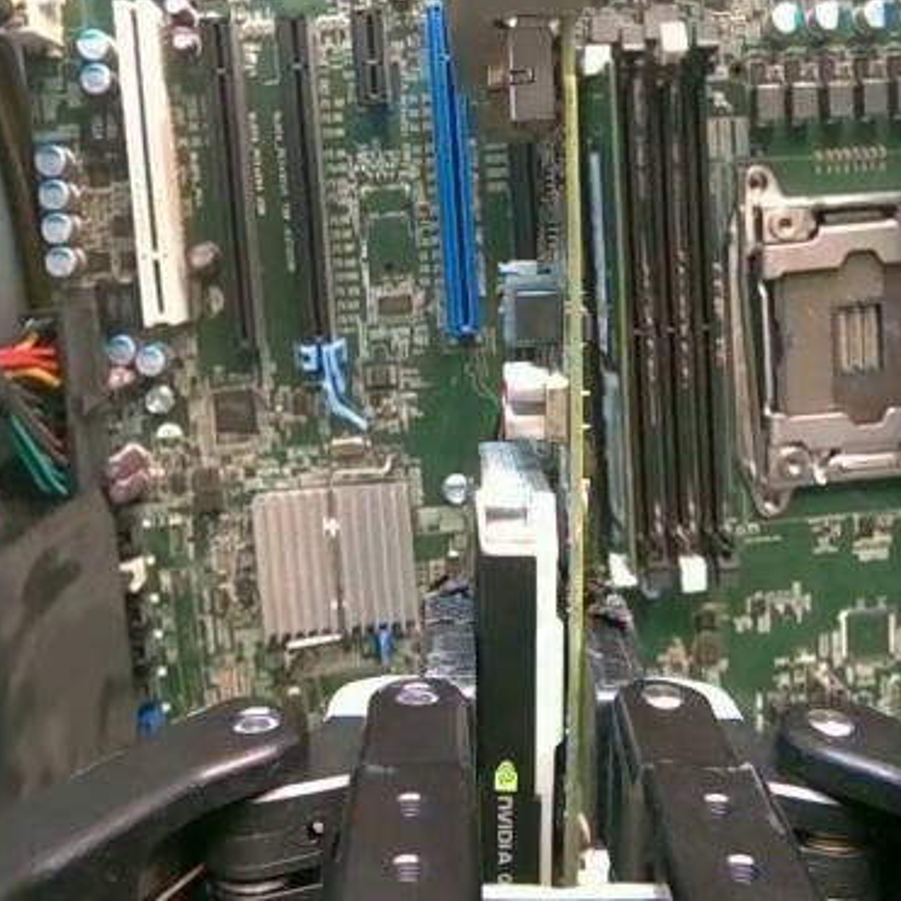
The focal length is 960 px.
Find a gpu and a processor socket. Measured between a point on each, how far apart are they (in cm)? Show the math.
Gpu: at (523, 576), depth ≈ 12.3 cm
Processor socket: at (863, 341), depth ≈ 28.1 cm
Offset in the image plane ≈ 11.2 cm
Depth offset = 28.1 - 12.3 = 15.8 cm
Total distance = √(offset in the image plane² + depth offset²) = √(11.2² + 15.8²) = 19.4 cm
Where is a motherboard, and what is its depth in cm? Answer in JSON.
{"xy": [370, 234], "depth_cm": 27.1}
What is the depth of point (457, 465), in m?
0.28
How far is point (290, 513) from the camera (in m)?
0.27
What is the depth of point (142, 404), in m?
0.27
